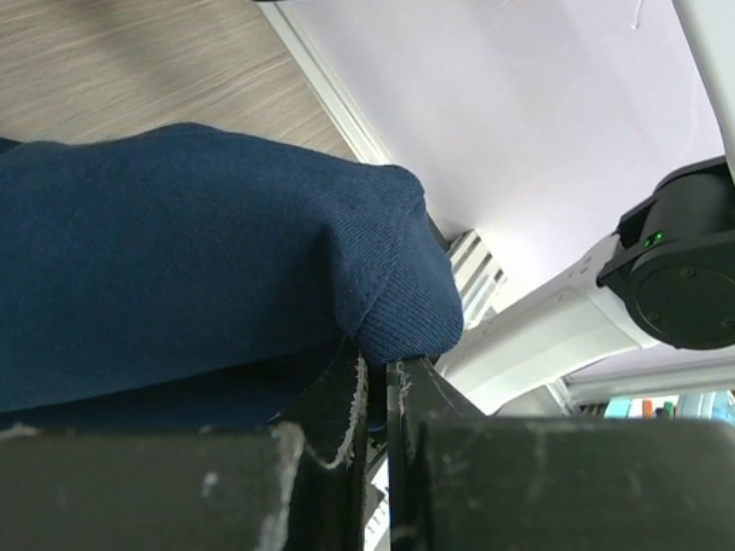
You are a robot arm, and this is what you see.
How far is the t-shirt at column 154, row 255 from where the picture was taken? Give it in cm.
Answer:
14.8 cm
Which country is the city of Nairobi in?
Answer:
Kenya
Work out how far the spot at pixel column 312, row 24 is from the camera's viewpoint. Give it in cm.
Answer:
72.0 cm
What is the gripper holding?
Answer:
Navy blue fabric
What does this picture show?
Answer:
A dark gripper pinches a piece of navy blue fabric above a wood-look surface, with a white and black robot arm and a pale wall nearby.
